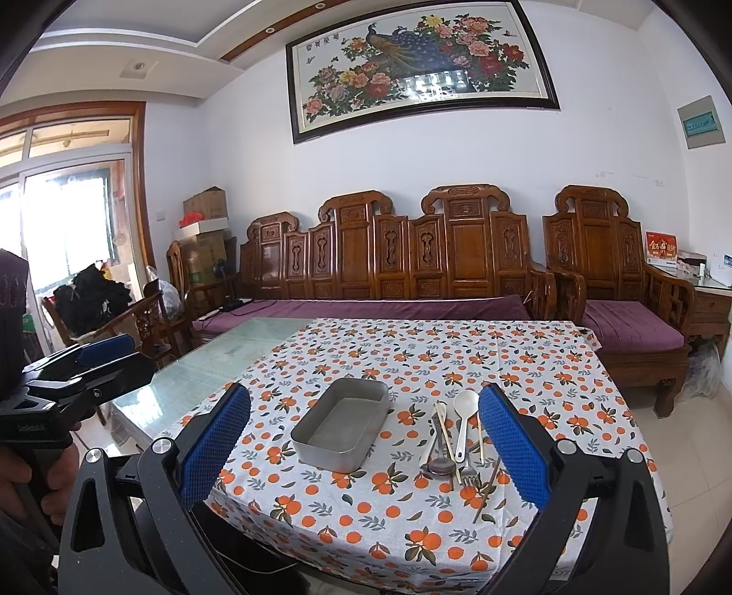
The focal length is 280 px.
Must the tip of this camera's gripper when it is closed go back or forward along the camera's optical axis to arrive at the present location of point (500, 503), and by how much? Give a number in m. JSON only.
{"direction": "forward", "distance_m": 0.165}

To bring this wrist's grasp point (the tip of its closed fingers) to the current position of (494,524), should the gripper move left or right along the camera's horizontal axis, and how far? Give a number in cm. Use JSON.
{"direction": "right", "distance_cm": 17.2}

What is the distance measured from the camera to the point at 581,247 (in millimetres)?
1211

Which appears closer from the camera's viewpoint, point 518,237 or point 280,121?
point 518,237

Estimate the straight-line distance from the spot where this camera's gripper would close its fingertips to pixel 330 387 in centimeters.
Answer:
46.5

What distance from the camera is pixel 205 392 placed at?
0.676 metres

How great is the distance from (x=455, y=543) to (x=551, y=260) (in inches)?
60.10

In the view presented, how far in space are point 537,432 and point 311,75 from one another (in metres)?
2.326

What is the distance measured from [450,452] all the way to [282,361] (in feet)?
1.889

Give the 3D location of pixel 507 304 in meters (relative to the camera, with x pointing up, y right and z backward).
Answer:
(0.022, 0.723, -1.305)

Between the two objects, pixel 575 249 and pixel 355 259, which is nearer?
pixel 575 249

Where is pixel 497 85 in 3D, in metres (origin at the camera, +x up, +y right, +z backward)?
(1.333, 0.794, -1.147)

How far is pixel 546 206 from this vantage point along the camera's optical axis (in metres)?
1.311

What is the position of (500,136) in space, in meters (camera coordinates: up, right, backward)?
(1.008, 0.793, -1.286)

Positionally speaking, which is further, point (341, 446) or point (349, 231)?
point (349, 231)

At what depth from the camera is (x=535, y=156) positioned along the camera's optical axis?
1241 mm

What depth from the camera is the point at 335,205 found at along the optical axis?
5.843 feet

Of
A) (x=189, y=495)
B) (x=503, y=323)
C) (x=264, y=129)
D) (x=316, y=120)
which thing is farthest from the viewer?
(x=264, y=129)

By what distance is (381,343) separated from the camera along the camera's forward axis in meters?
0.862

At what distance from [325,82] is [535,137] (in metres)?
1.446

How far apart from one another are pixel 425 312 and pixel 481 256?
1.566ft

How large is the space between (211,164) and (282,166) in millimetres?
936

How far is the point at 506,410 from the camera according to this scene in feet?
0.300

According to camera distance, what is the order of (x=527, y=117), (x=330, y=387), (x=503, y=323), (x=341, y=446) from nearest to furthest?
(x=341, y=446) < (x=330, y=387) < (x=503, y=323) < (x=527, y=117)

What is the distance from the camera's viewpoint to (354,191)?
1745mm

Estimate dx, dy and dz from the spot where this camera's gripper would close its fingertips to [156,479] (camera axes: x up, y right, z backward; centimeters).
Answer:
(-1.1, -5.9, 7.8)

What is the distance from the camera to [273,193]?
6.527ft
